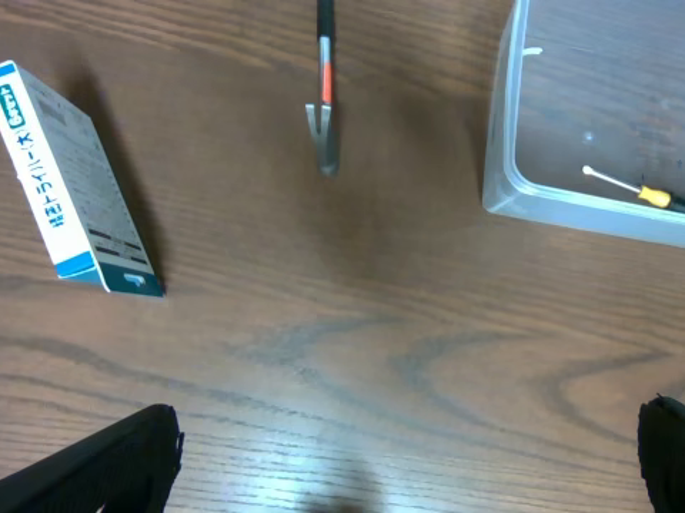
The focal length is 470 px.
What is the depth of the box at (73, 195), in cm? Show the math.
Physical size ≈ 14.6 cm
Endpoints: (20, 67), (113, 291)
Size in the image = √((113 - 20)² + (291 - 67)²) = 243 px
Depth = focal length · physical size / size in the image = 470 · 14.6 / 243 = 28.2 cm
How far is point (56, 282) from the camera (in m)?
0.32
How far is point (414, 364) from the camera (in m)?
0.34
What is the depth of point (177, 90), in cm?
34.9
